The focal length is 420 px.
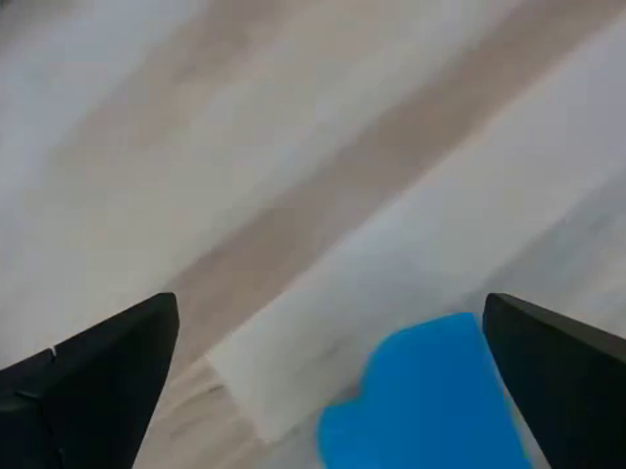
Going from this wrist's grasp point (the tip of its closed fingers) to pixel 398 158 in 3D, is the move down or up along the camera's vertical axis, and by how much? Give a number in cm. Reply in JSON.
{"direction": "up", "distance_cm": 5.0}

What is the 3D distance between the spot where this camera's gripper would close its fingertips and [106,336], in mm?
55

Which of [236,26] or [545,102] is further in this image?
[236,26]

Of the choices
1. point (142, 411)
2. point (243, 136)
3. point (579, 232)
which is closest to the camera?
point (142, 411)

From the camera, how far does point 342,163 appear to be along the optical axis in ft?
0.568

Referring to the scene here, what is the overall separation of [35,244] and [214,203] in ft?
0.309

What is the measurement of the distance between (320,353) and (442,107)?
108 millimetres

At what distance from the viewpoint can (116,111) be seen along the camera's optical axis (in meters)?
0.200

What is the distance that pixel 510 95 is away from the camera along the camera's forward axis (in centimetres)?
16.4

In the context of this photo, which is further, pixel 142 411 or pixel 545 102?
pixel 545 102

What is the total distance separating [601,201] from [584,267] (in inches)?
0.97

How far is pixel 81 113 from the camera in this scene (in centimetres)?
20.5

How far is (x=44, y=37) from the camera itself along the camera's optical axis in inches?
8.56

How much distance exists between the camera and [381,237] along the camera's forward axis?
0.542 ft

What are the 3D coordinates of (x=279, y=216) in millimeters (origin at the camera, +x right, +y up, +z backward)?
(-14, 7, -175)

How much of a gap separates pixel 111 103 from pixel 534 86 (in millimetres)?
186

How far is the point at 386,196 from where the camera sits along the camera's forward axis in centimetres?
16.7

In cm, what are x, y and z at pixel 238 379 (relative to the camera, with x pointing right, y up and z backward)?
(-3.0, -5.8, -16.7)

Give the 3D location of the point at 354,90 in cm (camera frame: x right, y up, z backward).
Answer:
(1.7, 6.0, -17.7)

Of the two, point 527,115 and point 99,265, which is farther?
point 99,265

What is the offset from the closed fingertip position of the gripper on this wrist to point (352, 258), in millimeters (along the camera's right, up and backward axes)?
(9, 11, -56)

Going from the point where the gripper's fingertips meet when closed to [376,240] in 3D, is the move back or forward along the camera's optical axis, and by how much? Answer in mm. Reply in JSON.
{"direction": "forward", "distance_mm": 56}

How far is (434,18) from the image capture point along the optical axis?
0.575 feet

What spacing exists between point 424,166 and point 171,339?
115 millimetres

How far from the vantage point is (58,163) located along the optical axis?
7.98 inches

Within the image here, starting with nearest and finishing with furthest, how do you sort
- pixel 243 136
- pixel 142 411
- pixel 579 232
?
pixel 142 411 < pixel 579 232 < pixel 243 136

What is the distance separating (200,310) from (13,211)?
0.375ft
